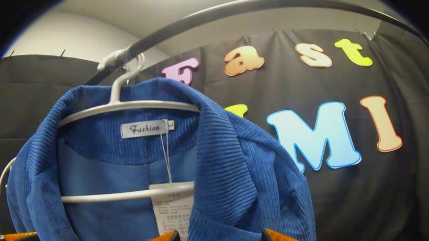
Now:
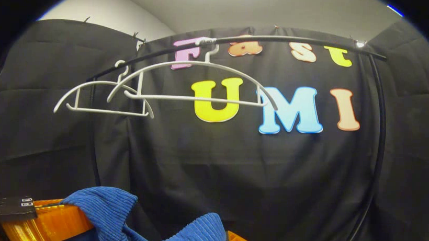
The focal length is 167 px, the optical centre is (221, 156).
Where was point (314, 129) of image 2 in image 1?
[351, 161]
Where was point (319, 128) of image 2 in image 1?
[357, 158]
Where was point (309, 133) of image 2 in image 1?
[344, 166]
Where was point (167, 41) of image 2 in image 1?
[155, 69]
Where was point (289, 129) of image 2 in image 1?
[317, 167]
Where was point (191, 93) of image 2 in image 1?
hidden
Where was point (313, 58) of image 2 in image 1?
[328, 62]
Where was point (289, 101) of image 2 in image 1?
[311, 126]
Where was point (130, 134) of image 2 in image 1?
hidden
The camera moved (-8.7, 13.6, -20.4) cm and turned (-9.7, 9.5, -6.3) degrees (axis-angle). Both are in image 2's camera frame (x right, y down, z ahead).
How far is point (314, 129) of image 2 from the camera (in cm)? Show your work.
In image 1: (351, 161)
Lens distortion: too large to triangulate
Depth ≈ 78.7 cm
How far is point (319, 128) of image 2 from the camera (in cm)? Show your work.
In image 1: (357, 158)
Lens distortion: too large to triangulate
Depth ≈ 78.1 cm
